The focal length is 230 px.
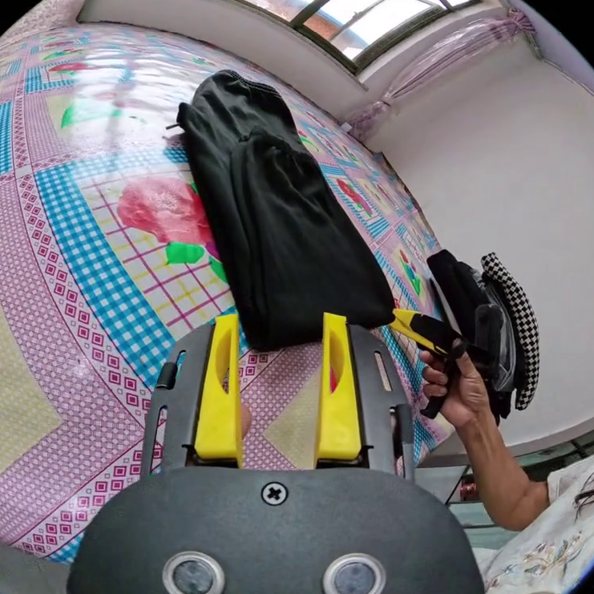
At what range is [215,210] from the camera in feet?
0.64

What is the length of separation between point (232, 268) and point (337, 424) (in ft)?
0.49

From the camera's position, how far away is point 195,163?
20.4 cm

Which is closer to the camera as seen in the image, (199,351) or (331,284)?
(199,351)

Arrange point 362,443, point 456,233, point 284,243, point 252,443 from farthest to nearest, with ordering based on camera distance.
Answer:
1. point 456,233
2. point 284,243
3. point 252,443
4. point 362,443

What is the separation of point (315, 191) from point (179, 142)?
0.670 ft

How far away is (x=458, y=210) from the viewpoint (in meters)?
1.15

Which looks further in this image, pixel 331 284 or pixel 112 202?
pixel 331 284

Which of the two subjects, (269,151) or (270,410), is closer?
(270,410)

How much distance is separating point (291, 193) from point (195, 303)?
7.67 inches

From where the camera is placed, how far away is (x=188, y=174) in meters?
0.20

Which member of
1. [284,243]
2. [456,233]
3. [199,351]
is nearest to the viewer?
[199,351]

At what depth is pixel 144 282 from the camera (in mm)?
133

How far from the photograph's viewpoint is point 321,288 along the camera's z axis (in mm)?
235

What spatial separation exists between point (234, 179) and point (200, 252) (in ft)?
0.34

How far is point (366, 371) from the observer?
0.09 metres

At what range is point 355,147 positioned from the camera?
3.853ft

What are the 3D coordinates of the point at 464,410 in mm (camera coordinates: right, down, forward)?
(244, 153, 244)

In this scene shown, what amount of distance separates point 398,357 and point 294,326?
0.764 ft

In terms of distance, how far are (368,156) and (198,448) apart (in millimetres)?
1675

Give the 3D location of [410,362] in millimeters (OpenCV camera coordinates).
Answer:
(199, 110, 357)

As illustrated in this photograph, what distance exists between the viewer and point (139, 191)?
0.515 ft

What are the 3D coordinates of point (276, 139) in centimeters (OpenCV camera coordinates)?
(-2.5, -23.1, 28.6)
